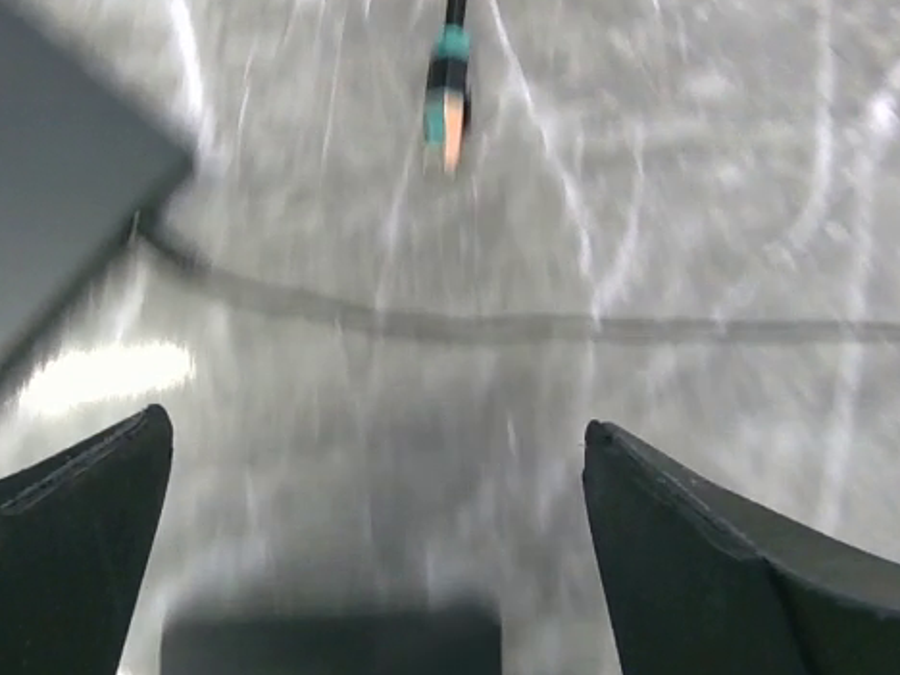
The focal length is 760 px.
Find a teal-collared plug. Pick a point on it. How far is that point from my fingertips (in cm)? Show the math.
Where the fingertips would meet: at (375, 434), depth ≈ 14.9 cm
Teal-collared plug: at (449, 100), depth ≈ 24.6 cm
Ahead = object depth - fingertip depth = 24.6 - 14.9 = 9.7 cm
Right of the fingertips ≈ 2.0 cm
Down from the fingertips ≈ -9.8 cm
Distance = sqrt(ahead^2 + right^2 + down^2) = sqrt(9.7^2 + 2.0^2 + (-9.8)^2) = 13.9 cm
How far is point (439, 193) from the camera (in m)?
0.259
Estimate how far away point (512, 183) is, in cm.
26.5
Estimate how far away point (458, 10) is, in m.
0.248
